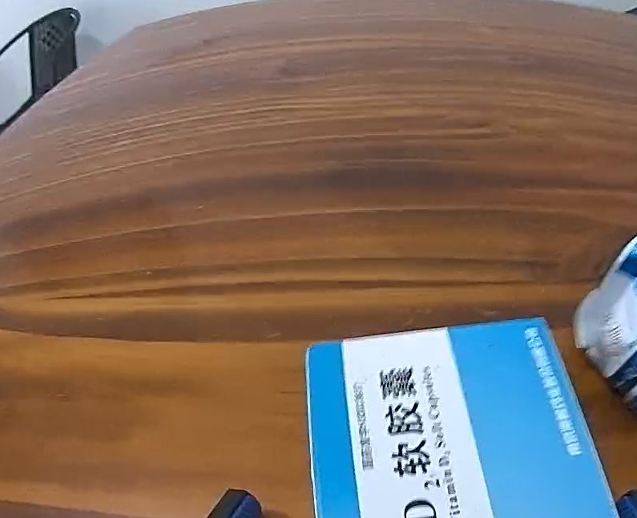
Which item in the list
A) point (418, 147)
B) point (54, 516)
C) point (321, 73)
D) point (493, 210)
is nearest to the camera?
point (54, 516)

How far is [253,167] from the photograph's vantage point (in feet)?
0.800

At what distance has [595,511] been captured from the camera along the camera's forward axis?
7.9 centimetres

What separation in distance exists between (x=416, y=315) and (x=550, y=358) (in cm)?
5.3

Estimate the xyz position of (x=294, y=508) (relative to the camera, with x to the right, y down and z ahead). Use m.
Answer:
(-0.008, 0.062, 0.113)

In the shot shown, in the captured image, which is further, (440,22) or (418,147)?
(440,22)

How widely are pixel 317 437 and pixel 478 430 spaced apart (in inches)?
1.43

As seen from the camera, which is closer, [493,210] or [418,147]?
[493,210]

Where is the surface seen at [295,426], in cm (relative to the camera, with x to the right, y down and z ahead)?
(-0.7, 4.6, 13.1)

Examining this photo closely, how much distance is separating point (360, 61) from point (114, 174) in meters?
0.194

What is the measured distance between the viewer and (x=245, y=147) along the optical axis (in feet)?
0.863

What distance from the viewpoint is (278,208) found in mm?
213

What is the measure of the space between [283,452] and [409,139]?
176 millimetres

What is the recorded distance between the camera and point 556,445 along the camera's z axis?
0.304ft

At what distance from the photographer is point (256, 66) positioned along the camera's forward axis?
37.8cm

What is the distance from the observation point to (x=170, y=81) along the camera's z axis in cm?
39.1

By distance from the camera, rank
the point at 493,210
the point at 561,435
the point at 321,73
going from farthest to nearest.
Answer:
the point at 321,73 > the point at 493,210 > the point at 561,435

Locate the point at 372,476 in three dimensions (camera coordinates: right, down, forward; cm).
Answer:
(1.0, 4.5, 9.6)

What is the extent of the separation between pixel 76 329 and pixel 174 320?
0.045m

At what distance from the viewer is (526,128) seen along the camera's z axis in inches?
9.85

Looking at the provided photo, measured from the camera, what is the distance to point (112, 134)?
32.3 cm

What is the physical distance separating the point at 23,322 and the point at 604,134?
0.311 metres

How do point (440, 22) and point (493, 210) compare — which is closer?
point (493, 210)
